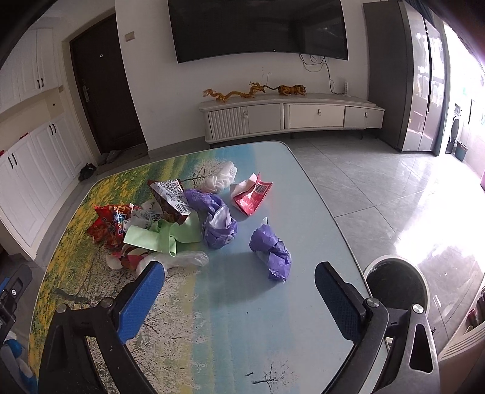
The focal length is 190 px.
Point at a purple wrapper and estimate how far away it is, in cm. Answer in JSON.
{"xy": [265, 241], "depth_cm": 20.0}
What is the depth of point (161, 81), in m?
1.191
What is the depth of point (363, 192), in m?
0.965
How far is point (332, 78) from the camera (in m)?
1.336
